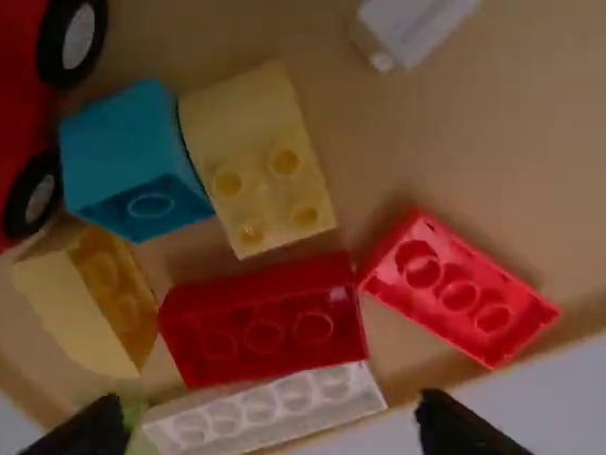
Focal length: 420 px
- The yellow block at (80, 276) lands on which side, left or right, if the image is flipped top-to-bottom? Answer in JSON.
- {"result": "left"}
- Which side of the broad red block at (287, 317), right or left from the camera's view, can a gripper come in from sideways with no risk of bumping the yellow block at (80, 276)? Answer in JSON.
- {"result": "right"}
